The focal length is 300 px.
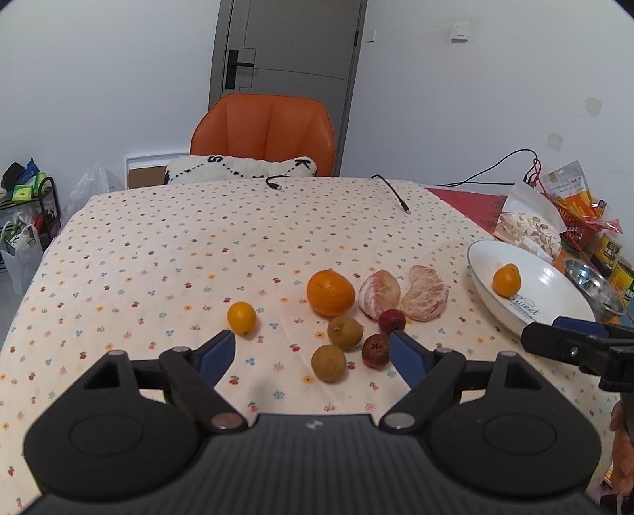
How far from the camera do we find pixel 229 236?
0.356m

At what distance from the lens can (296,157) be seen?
3.050 ft

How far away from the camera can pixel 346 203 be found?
497mm

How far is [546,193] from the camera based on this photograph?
64.1cm

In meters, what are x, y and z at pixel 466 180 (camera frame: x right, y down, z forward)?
(0.604, -0.333, 1.027)

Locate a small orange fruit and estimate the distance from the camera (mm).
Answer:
(242, 317), 223 mm

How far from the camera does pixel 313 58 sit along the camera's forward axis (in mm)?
1451

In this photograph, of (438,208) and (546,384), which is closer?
(546,384)

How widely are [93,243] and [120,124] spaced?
1.435 meters

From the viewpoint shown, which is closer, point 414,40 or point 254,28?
point 414,40

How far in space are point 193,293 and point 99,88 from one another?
1642mm

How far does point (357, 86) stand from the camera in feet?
5.234

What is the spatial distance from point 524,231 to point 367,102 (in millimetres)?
1437

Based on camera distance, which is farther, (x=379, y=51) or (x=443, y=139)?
(x=379, y=51)

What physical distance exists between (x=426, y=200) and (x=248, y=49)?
140.7 centimetres

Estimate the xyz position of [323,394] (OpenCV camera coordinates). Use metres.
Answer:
(0.007, 0.091, 0.193)

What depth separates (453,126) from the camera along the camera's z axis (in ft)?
3.387

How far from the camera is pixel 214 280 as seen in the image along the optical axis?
0.919 ft

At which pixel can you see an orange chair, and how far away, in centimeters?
(264, 131), 91.5 centimeters
